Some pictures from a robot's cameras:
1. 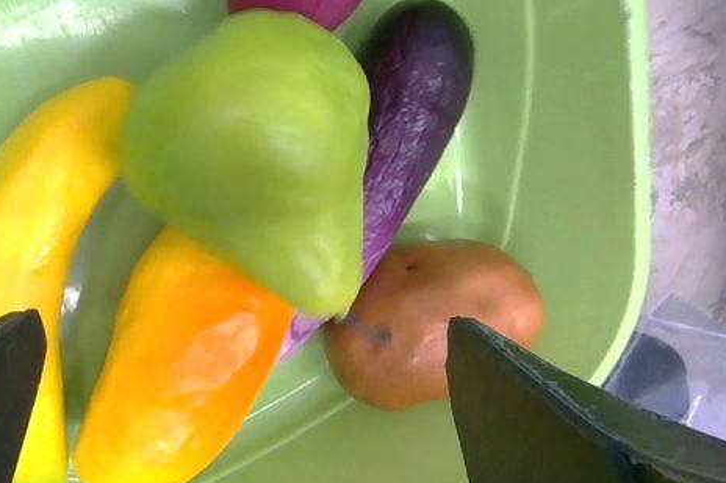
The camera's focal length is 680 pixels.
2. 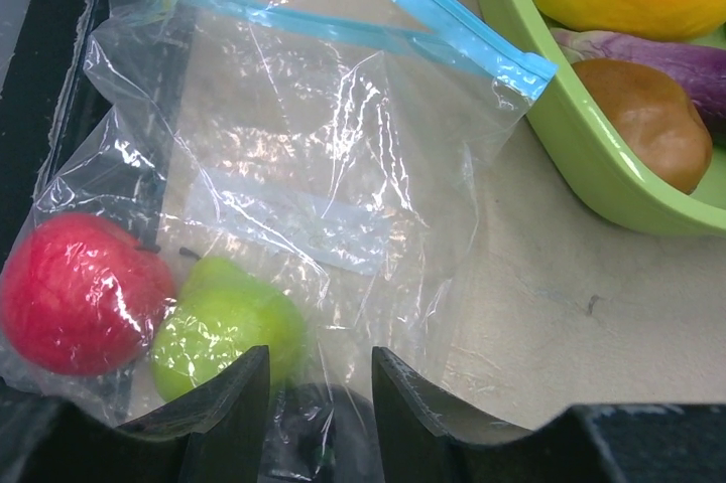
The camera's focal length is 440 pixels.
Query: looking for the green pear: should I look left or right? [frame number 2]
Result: left
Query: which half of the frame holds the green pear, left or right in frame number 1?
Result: left
